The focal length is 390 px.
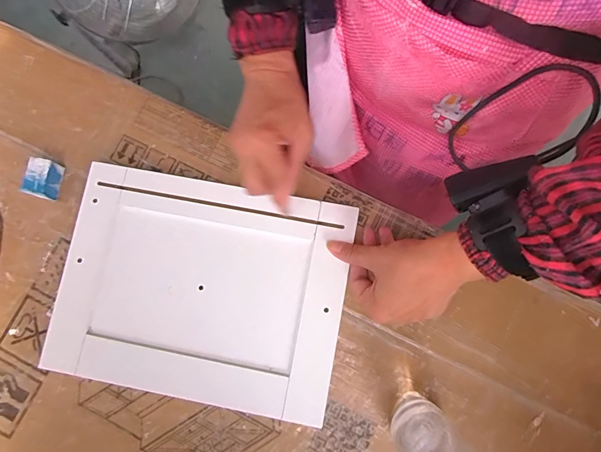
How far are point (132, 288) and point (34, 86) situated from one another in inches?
10.64

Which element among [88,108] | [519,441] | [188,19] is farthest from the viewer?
[188,19]

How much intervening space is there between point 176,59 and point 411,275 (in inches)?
51.23

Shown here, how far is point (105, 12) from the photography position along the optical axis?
3.818ft

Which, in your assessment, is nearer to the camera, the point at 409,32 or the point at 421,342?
the point at 409,32

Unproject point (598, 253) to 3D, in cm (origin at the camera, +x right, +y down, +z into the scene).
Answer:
(18.6, 1.7, 24.1)

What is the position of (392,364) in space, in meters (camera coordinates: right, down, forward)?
(0.092, 0.138, 0.384)

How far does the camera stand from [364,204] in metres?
0.41

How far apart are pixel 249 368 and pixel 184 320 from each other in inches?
3.21

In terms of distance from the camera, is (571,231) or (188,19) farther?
(188,19)

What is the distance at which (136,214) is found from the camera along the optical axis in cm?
40.6

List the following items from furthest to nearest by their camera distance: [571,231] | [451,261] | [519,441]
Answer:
[519,441], [451,261], [571,231]

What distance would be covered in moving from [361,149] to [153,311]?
0.28 meters

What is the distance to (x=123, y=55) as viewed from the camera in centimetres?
129.7

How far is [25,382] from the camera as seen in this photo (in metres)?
0.39

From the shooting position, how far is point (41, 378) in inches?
15.35

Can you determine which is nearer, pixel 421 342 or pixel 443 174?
pixel 421 342

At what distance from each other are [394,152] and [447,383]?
25.5 centimetres

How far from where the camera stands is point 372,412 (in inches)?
14.81

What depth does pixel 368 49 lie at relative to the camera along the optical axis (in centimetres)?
35.2

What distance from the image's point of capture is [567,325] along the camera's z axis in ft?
1.25

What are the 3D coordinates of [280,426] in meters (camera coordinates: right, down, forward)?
(-0.019, 0.195, 0.377)

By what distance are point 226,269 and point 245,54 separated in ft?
0.68
